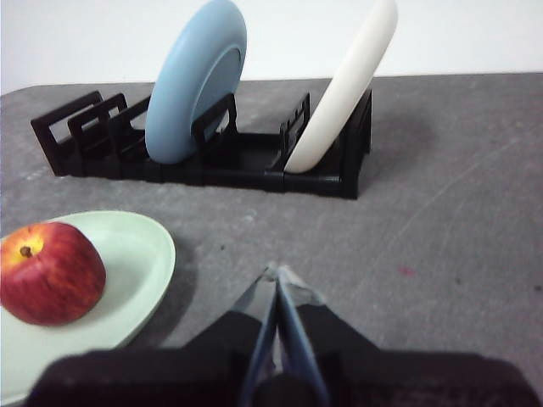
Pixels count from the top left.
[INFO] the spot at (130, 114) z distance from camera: 47.3 cm
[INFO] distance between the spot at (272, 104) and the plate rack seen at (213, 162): 23.6 cm
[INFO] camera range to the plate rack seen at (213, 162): 46.9 cm
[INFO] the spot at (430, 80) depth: 67.7 cm
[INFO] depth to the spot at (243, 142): 51.9 cm
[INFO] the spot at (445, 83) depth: 65.4 cm
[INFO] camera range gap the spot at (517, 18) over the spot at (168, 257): 30.5 cm
